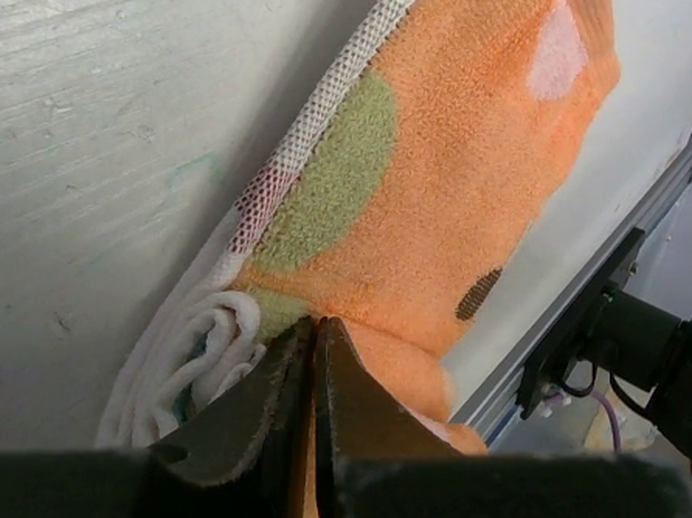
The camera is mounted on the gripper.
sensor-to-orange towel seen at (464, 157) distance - 0.155 metres
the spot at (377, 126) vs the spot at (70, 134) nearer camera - The spot at (70, 134)
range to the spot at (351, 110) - 0.121 metres
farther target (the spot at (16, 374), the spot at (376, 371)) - The spot at (376, 371)
